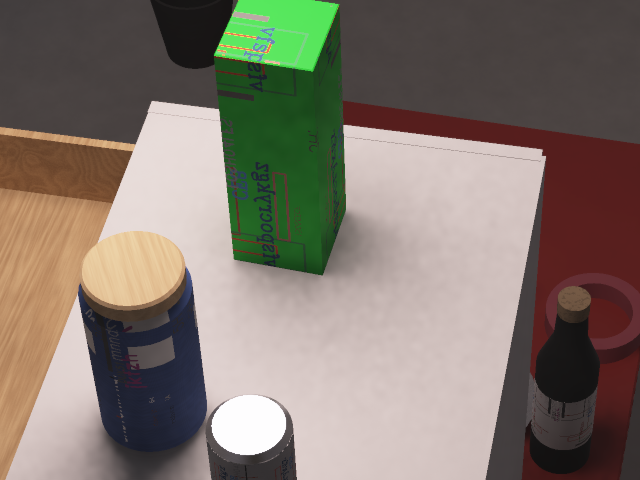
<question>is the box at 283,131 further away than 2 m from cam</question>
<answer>No.</answer>
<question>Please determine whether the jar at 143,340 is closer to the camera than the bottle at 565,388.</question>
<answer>Yes.</answer>
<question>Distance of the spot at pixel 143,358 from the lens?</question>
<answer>The spot at pixel 143,358 is at a depth of 1.24 m.</answer>
